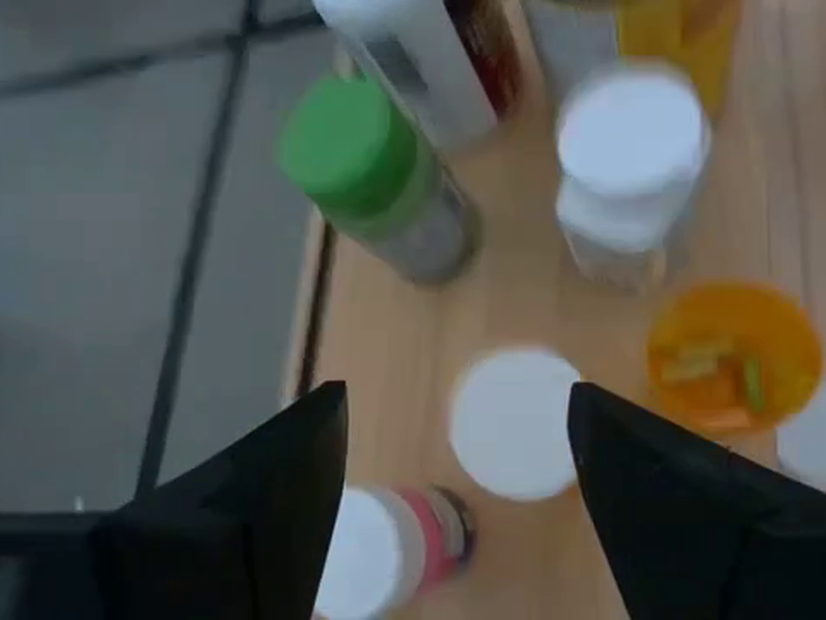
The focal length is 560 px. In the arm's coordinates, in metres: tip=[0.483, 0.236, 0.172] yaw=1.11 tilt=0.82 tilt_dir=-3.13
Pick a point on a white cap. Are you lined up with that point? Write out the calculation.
White cap: at (508, 424)
Spot straight below the gripper: (547, 449)
Gap right in the image ≈ -0.010 m
Gap up in the image ≈ 0.007 m
Image right, in the arm's axes = (cos(yaw), sin(yaw)) = (cos(1.11), sin(1.11)) = (0.445, 0.896)
Image up, in the arm's axes = (-sin(yaw), cos(yaw)) = (-0.896, 0.445)
Move = gap right · image right + gap up · image up = -0.010 · (0.445, 0.896) + 0.007 · (-0.896, 0.445) = (-0.011, -0.006) m
Target = tip + move = (0.483, 0.236) + (-0.011, -0.006) = (0.472, 0.230) m
Distance to move = √((-0.011)² + (-0.006)²) = 0.013 m
Lined up (within 0.02 m)? 0.013 < 0.02, so yes
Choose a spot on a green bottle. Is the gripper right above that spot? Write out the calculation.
Green bottle: at (358, 161)
Spot straight below the gripper: (547, 449)
Gap right in the image ≈ -0.044 m
Gap up in the image ≈ 0.088 m
Image right, in the arm's axes = (cos(yaw), sin(yaw)) = (cos(1.11), sin(1.11)) = (0.445, 0.896)
Image up, in the arm's axes = (-sin(yaw), cos(yaw)) = (-0.896, 0.445)
Move = gap right · image right + gap up · image up = -0.044 · (0.445, 0.896) + 0.088 · (-0.896, 0.445) = (-0.098, 0.000) m
Target = tip + move = (0.483, 0.236) + (-0.098, 0.000) = (0.385, 0.236) m
Distance to move = √((-0.098)² + 0.000²) = 0.098 m
Lined up (within 0.02 m)? 0.098 ≥ 0.02, so no
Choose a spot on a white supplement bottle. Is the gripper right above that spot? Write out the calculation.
White supplement bottle: at (634, 136)
Spot straight below the gripper: (547, 449)
Gap right in the image ≈ 0.037 m
Gap up in the image ≈ 0.080 m
Image right, in the arm's axes = (cos(yaw), sin(yaw)) = (cos(1.11), sin(1.11)) = (0.445, 0.896)
Image up, in the arm's axes = (-sin(yaw), cos(yaw)) = (-0.896, 0.445)
Move = gap right · image right + gap up · image up = 0.037 · (0.445, 0.896) + 0.080 · (-0.896, 0.445) = (-0.055, 0.069) m
Target = tip + move = (0.483, 0.236) + (-0.055, 0.069) = (0.428, 0.305) m
Distance to move = √((-0.055)² + 0.069²) = 0.088 m
Lined up (within 0.02 m)? 0.088 ≥ 0.02, so no
